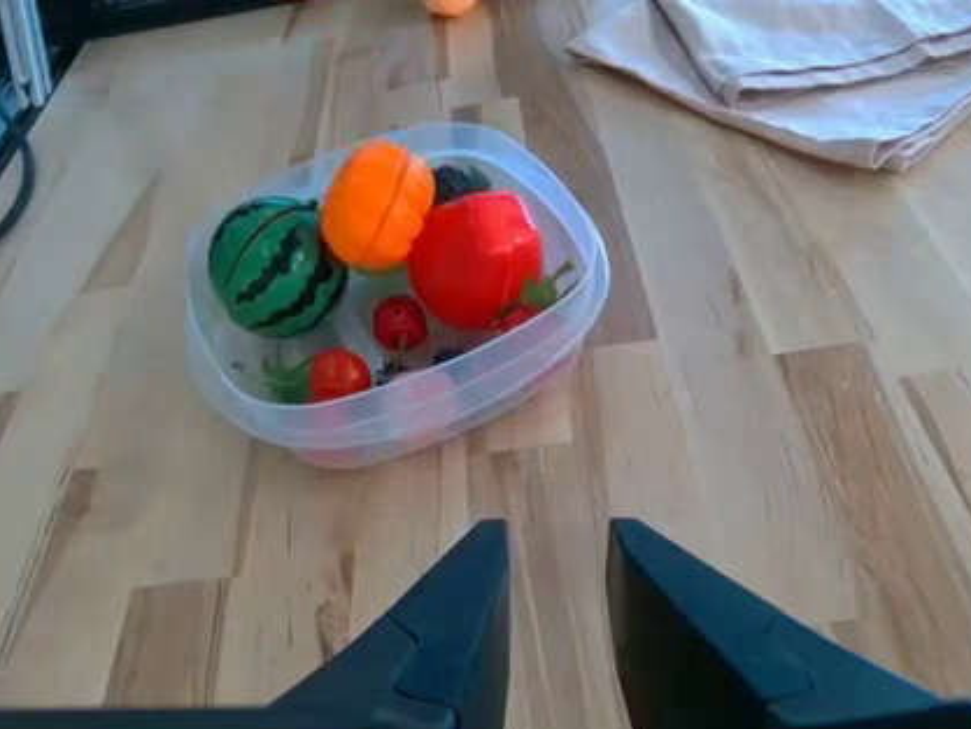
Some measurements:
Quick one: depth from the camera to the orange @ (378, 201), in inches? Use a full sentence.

The orange @ (378, 201) has a depth from the camera of 11 inches.

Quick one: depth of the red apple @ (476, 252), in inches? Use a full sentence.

The red apple @ (476, 252) has a depth from the camera of 12 inches.

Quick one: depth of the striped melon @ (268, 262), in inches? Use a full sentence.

The striped melon @ (268, 262) has a depth from the camera of 12 inches.

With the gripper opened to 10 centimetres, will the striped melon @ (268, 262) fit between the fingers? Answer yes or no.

yes

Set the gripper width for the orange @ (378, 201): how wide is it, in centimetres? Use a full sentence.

The width of the orange @ (378, 201) is 4 centimetres.

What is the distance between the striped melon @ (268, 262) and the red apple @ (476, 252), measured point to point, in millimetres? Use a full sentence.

The straight-line distance between the striped melon @ (268, 262) and the red apple @ (476, 252) is 84 millimetres.

